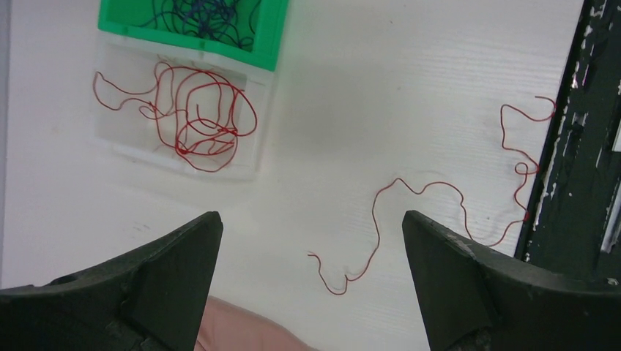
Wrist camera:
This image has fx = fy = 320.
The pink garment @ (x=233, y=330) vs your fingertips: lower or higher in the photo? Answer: Lower
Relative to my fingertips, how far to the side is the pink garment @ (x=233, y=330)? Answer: Left: 99mm
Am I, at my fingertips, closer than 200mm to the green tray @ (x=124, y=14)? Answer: No
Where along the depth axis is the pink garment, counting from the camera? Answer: 389mm
